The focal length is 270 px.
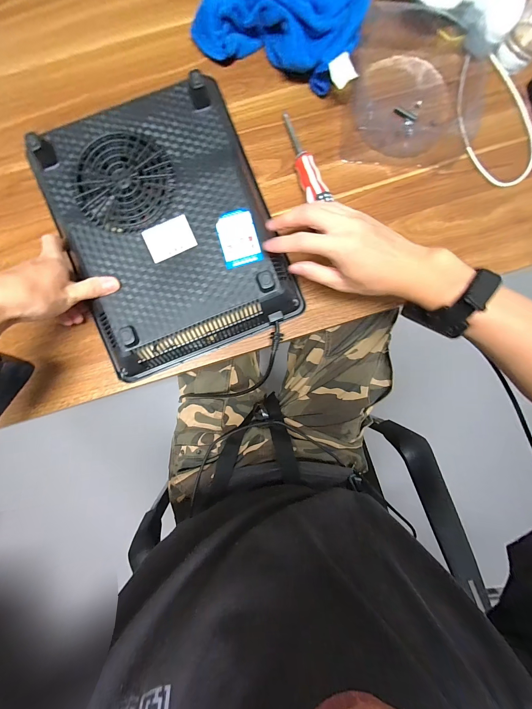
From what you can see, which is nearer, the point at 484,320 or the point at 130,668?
the point at 130,668

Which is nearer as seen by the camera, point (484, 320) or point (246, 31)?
point (484, 320)

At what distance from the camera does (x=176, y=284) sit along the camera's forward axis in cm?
33.8

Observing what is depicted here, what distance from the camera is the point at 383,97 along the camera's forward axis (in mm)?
431

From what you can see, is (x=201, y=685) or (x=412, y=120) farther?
(x=412, y=120)

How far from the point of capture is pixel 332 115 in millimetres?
422

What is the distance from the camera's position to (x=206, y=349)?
37.7 centimetres

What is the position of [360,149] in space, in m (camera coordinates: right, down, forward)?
(0.135, -0.292, 0.428)

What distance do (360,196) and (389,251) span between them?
170mm

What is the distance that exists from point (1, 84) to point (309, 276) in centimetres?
52.4

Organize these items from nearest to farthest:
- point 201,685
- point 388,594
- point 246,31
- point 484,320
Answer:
point 201,685
point 388,594
point 484,320
point 246,31

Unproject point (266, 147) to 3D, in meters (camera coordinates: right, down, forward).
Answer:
(-0.001, -0.291, 0.415)

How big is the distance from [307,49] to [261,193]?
18.0 cm

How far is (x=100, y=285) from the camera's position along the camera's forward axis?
0.32m

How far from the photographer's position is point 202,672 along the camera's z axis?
0.579 feet

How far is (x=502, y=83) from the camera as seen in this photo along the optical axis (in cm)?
45.7

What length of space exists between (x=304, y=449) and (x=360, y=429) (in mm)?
120

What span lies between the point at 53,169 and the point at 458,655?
0.62m

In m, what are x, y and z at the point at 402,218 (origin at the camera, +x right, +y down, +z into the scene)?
(0.195, -0.193, 0.425)

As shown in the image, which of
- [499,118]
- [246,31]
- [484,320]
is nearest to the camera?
[484,320]

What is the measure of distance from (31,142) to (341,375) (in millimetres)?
521

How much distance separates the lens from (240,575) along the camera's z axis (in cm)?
24.8

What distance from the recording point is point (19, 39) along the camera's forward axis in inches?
16.25
